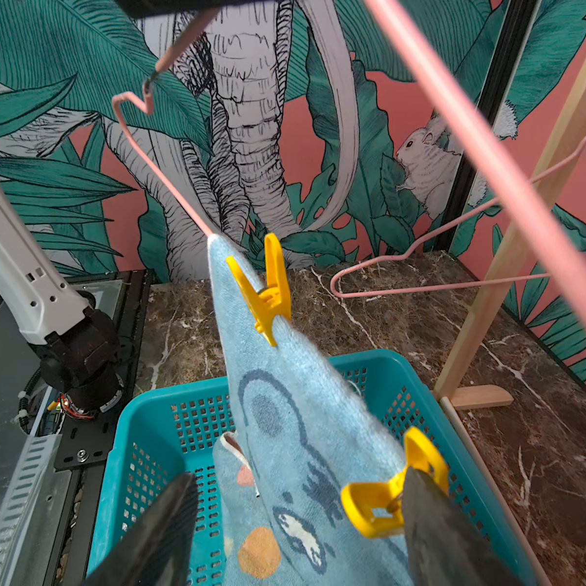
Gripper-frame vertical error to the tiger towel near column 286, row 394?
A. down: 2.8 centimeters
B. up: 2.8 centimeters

A

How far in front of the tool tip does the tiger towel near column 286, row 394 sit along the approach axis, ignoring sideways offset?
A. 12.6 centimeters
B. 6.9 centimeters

B

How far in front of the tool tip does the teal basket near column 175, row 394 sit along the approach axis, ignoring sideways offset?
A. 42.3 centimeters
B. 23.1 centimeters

B

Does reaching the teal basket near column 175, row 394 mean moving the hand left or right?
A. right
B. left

B

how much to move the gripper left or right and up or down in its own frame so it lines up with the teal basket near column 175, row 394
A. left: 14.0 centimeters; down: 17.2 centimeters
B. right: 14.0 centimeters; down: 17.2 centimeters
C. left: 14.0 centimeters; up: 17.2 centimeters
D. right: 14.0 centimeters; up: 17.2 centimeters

A

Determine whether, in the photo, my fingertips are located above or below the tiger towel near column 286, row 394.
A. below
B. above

A

